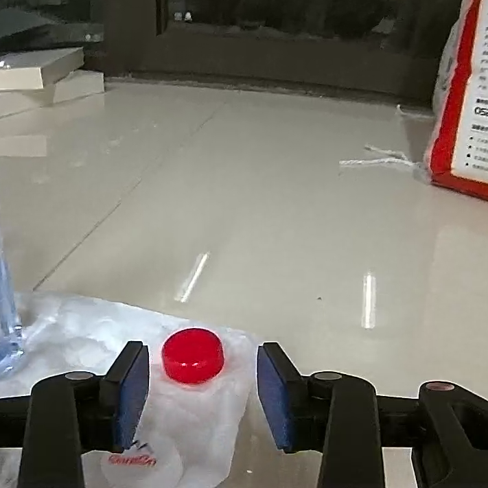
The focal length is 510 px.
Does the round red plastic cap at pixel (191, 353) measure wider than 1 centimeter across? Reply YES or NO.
YES.
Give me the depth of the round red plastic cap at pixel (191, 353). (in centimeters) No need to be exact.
It's 25 centimeters away.
